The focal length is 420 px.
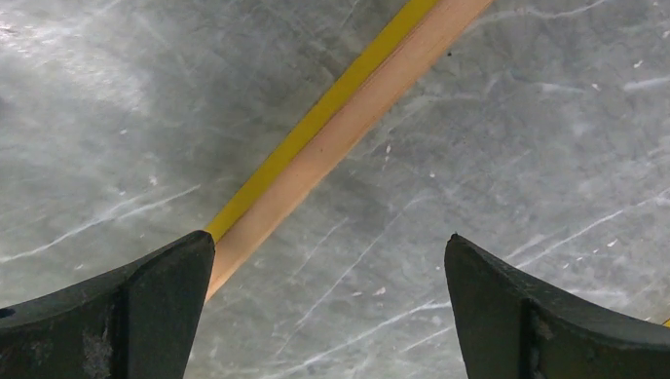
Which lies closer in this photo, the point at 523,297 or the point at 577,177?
the point at 523,297

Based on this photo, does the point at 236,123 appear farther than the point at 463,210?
No

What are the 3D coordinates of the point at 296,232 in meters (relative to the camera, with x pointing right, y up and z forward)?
(-0.018, -0.020, 0.194)

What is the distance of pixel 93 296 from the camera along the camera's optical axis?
0.086m

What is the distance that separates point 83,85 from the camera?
145 mm

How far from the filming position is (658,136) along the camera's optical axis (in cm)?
21.0

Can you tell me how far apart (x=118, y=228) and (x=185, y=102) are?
6.3 cm

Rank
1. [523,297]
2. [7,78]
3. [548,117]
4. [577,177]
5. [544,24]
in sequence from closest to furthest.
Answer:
[523,297], [7,78], [544,24], [548,117], [577,177]

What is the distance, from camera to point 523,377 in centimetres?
8.2

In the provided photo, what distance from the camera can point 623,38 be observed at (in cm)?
17.7

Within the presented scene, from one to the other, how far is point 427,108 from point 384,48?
33mm

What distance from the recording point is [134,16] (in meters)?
0.137

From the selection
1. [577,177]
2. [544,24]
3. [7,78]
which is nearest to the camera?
[7,78]

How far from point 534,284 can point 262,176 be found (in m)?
0.112

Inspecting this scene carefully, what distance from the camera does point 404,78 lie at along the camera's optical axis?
0.533ft

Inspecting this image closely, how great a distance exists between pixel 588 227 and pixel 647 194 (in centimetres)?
3.7

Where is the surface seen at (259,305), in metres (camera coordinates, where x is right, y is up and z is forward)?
(-0.038, -0.058, 0.212)

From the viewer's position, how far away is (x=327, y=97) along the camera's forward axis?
0.536 feet

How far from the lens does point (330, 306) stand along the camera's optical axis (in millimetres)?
223

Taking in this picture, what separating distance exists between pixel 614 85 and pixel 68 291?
22.1 cm

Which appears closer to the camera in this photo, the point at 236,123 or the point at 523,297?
the point at 523,297

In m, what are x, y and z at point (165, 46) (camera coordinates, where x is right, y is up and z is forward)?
(-0.058, 0.049, 0.143)

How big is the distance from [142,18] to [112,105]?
3.3cm
